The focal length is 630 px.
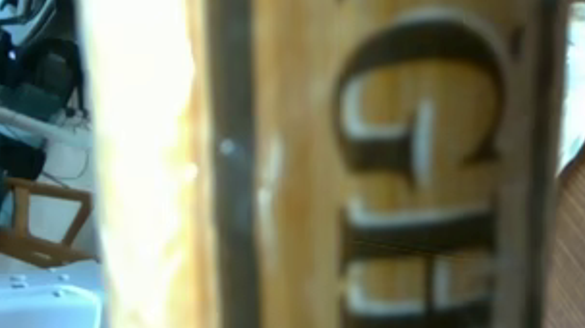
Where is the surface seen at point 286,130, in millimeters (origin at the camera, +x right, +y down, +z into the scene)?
(0, -3, 59)

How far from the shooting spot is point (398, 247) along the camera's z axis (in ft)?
0.207

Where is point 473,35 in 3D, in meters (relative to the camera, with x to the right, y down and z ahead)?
(0.017, -0.012, 0.058)

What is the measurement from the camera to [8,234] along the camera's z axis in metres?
2.018

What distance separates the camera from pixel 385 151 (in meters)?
0.060

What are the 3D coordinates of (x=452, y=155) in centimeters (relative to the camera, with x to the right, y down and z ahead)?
(1.6, -0.1, 6.1)

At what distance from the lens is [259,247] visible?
62 millimetres

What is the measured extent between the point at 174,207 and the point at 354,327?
0.021 m

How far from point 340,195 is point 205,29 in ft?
0.066

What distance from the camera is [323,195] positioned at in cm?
6.1

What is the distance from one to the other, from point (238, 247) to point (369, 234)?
13 mm

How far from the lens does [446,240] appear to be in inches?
2.51

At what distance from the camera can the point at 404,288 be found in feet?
0.211

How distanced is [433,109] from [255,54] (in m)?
0.018

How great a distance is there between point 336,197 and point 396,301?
0.013 m

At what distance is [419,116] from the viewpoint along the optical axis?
0.196 feet

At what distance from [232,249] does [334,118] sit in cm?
1.6

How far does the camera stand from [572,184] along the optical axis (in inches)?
16.32
